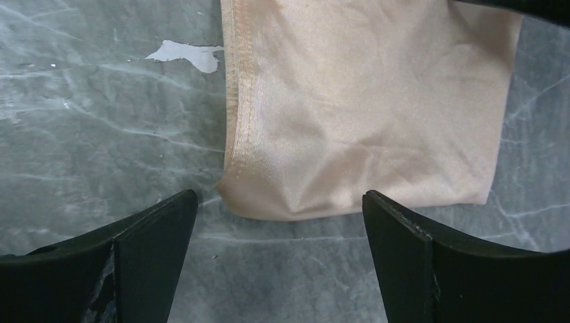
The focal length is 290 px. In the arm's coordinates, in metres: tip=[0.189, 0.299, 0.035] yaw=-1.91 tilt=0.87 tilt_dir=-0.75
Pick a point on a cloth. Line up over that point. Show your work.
Cloth: at (369, 80)
Spot straight below the gripper: (276, 195)
Error right in the picture ≈ 0.076 m
Error up in the picture ≈ 0.067 m
Picture right, in the arm's axes = (cos(yaw), sin(yaw)) = (cos(-1.91), sin(-1.91)) = (-0.333, -0.943)
Picture up, in the arm's axes = (-sin(yaw), cos(yaw)) = (0.943, -0.333)
Move = error right × picture right + error up × picture up = 0.076 × (-0.333, -0.943) + 0.067 × (0.943, -0.333) = (0.038, -0.094) m
Goal = tip + move = (0.189, 0.299) + (0.038, -0.094) = (0.227, 0.205) m
Length of the move = √(0.038² + (-0.094)²) = 0.101 m
Lined up already (within 0.02 m)? 0.101 ≥ 0.02, so no
